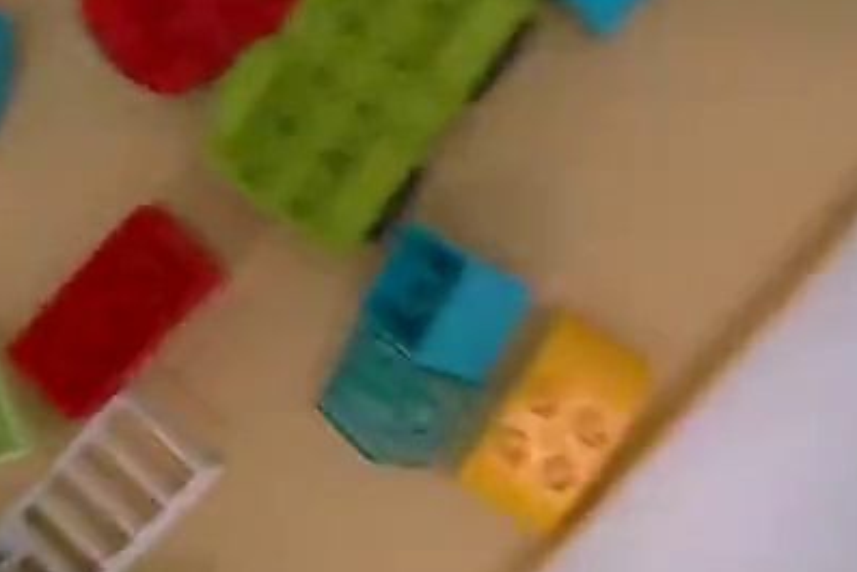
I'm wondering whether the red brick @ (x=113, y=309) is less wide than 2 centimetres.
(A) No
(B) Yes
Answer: (A) No
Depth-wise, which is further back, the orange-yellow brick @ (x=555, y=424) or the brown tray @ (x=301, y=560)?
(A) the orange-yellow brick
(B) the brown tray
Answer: (B) the brown tray
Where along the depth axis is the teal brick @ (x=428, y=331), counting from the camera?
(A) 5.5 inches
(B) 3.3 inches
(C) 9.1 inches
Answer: (C) 9.1 inches
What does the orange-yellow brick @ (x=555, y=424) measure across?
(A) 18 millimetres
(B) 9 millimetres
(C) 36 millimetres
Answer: (C) 36 millimetres
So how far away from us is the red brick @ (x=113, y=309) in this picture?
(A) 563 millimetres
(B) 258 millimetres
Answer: (B) 258 millimetres
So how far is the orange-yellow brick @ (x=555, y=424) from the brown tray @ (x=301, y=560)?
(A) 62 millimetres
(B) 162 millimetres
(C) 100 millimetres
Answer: (C) 100 millimetres
